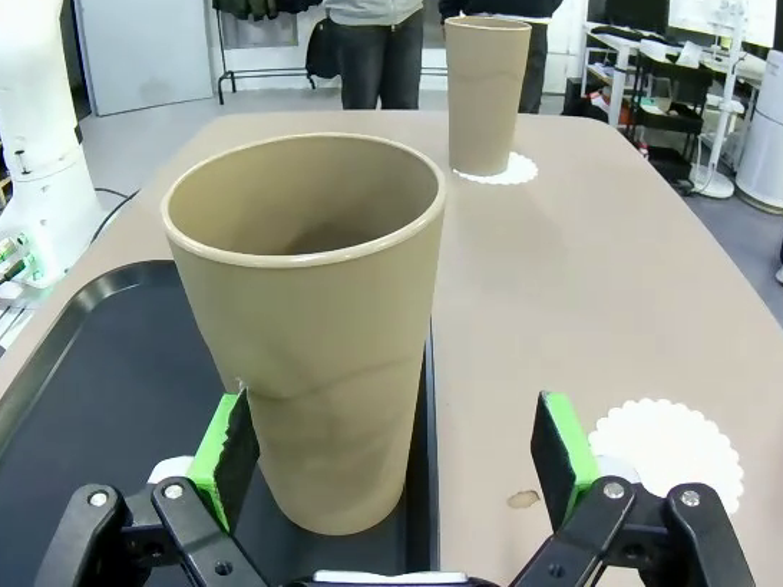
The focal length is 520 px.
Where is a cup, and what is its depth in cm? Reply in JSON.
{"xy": [306, 330], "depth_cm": 13.1}
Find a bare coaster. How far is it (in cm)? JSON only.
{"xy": [667, 449], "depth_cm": 24.6}
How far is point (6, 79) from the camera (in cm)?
44.7
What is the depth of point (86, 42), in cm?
355.1
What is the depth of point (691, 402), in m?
0.274
